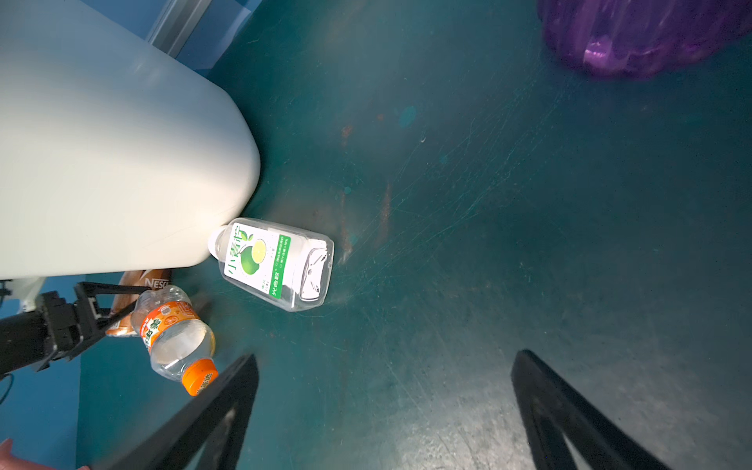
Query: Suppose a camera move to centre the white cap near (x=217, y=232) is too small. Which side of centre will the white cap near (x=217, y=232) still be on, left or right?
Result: Left
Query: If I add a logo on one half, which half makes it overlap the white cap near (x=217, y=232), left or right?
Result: Left
